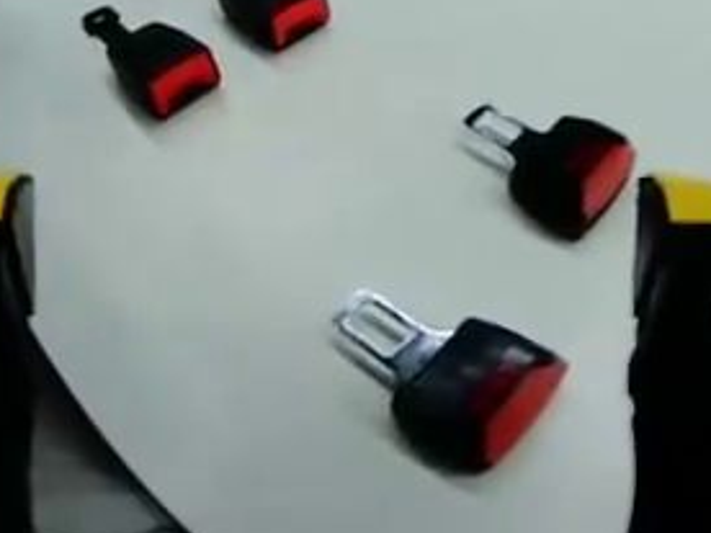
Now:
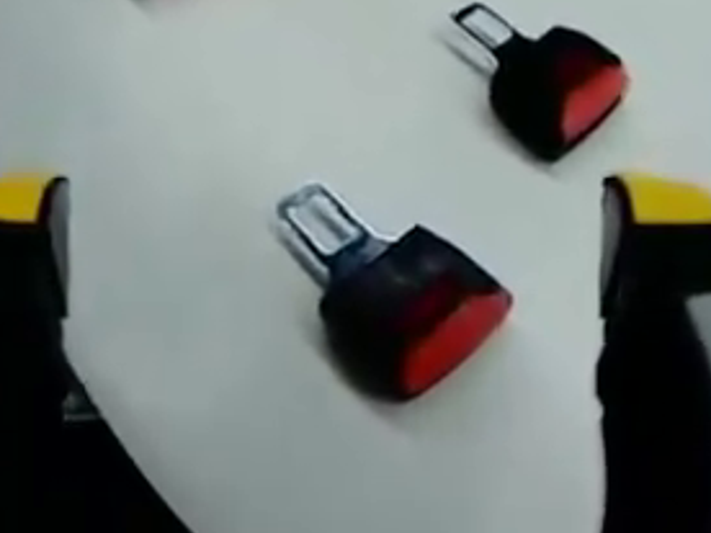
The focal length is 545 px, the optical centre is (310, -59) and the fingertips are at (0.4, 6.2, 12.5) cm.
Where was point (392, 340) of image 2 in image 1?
[466, 423]
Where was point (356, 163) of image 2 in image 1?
[398, 268]
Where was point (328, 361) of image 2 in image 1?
[403, 450]
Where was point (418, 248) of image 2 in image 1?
[475, 338]
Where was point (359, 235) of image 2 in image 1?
[414, 335]
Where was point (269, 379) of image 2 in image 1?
[346, 472]
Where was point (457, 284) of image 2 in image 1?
[516, 363]
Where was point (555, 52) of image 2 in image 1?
[567, 142]
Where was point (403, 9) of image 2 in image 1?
[414, 117]
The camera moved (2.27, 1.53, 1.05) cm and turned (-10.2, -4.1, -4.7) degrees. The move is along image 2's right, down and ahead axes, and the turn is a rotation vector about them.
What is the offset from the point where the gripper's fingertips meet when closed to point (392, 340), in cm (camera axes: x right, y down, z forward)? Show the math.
Same point in image 1: (466, 423)
Lens distortion: too large to triangulate
Depth ≈ 12.5 cm
Right of the camera ≈ 2.3 cm
Down from the camera ≈ 11.5 cm
From the fingertips = (right, down, depth) - fingertips = (2.3, 11.5, 12.5) - (0.4, 6.2, 12.5) = (1.9, 5.3, 0.0) cm
Between the fingers? no
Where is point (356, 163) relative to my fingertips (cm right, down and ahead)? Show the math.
Same point in image 1: (398, 268)
Lens distortion: too large to triangulate
Depth ≈ 21.0 cm
Right of the camera ≈ 1.9 cm
Down from the camera ≈ 9.1 cm
From the fingertips = (right, down, depth) - fingertips = (1.9, 9.1, 21.0) - (0.4, 6.2, 12.5) = (1.5, 2.9, 8.5) cm
Between the fingers? no
